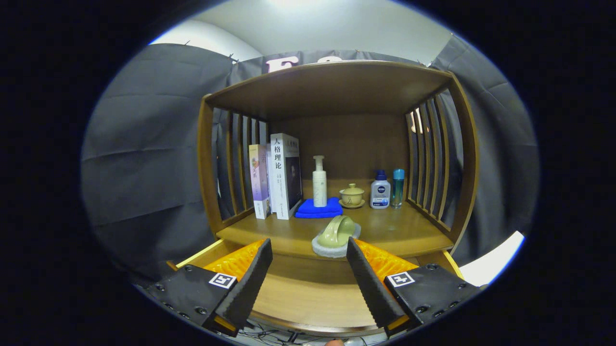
| pixel [245, 73] observed depth | 909 mm |
| Euclidean pixel [445, 148]–pixel [378, 133] | 307 mm |
| pixel [238, 129] depth (from camera) | 422 mm |
